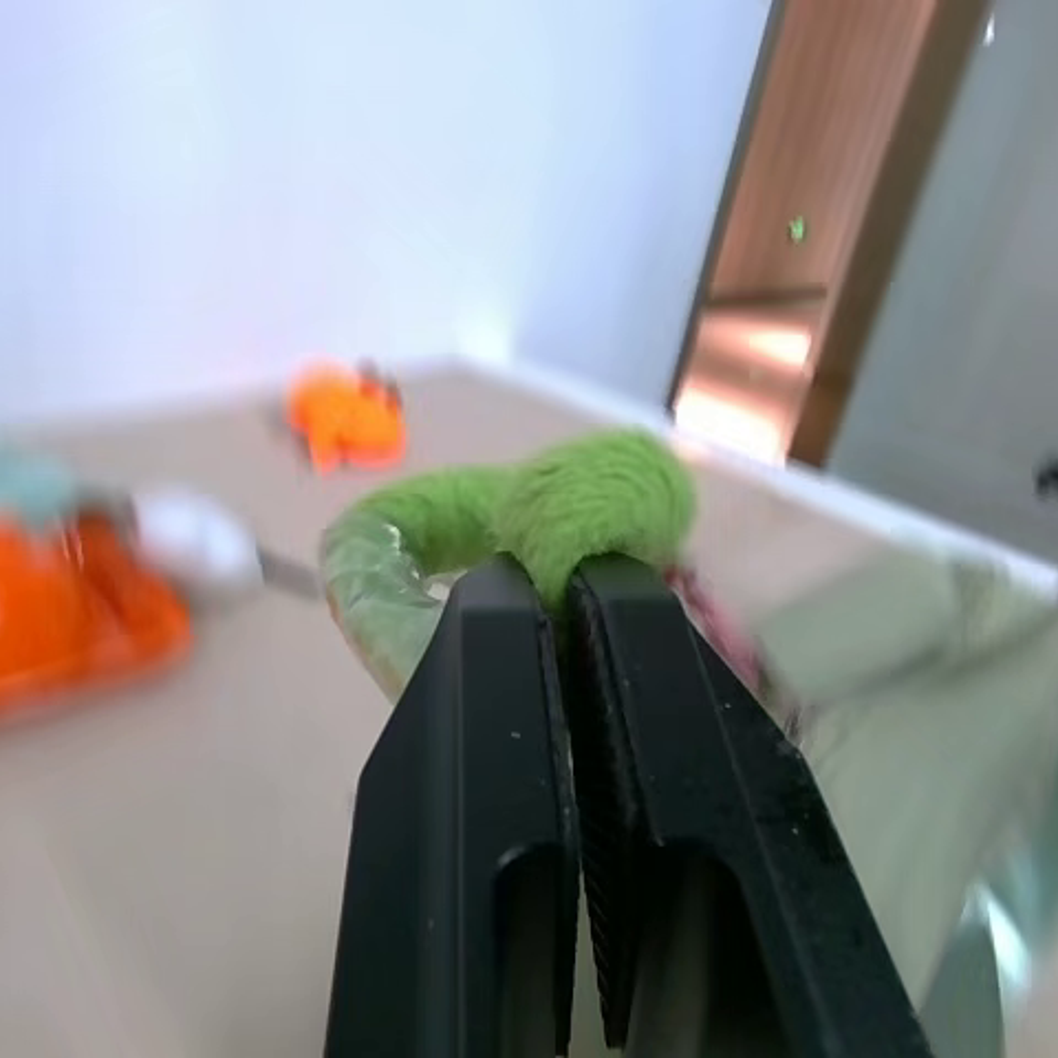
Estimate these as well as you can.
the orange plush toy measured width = 8.7 centimetres
